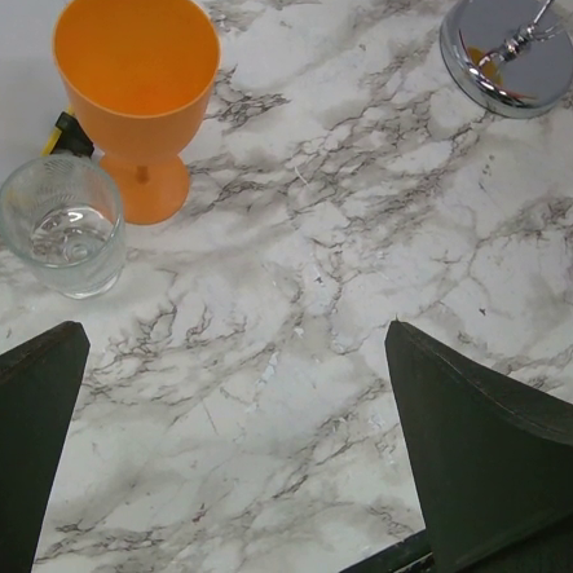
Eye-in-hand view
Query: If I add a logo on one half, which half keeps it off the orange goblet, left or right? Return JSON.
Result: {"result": "right"}
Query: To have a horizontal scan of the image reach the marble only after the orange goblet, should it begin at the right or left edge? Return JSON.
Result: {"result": "left"}
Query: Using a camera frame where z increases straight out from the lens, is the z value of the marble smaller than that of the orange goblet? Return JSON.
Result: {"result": "no"}
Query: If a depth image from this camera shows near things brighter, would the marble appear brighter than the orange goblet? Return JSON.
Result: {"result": "no"}
